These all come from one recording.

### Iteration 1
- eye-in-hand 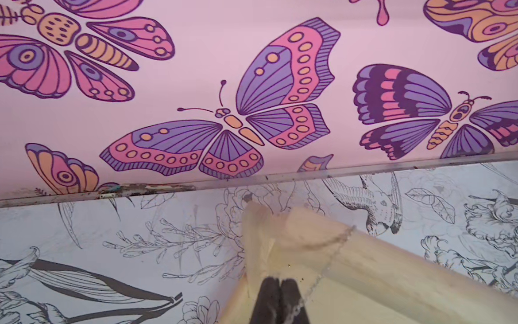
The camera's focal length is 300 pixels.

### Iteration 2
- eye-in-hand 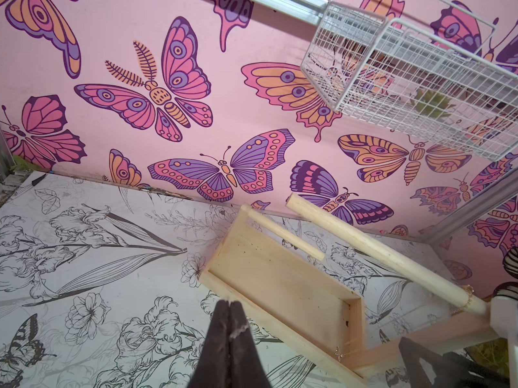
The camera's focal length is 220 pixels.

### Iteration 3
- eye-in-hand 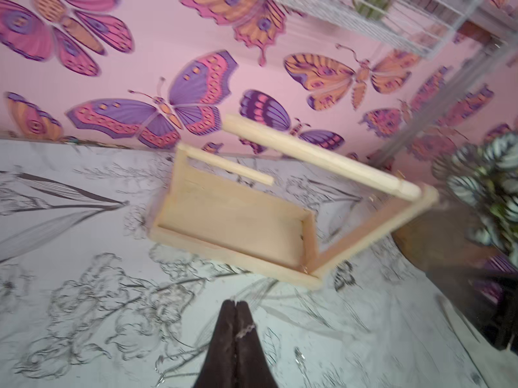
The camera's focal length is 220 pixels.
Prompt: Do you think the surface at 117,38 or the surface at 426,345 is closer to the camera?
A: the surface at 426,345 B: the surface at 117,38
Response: B

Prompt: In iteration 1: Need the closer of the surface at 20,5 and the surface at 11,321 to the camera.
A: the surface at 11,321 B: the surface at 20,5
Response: B

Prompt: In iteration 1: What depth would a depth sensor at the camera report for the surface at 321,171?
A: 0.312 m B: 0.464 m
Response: B

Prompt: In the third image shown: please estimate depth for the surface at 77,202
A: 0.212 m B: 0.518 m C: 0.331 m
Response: C

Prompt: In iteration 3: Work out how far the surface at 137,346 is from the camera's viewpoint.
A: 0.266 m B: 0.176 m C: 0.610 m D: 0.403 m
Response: A

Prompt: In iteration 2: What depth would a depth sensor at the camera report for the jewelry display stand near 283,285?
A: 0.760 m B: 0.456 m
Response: B

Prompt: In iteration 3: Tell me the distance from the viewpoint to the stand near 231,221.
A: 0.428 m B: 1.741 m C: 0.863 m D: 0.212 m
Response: A

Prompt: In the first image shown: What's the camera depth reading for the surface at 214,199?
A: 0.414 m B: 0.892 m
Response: A

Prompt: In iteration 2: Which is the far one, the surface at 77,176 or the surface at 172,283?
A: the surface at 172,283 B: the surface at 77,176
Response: B

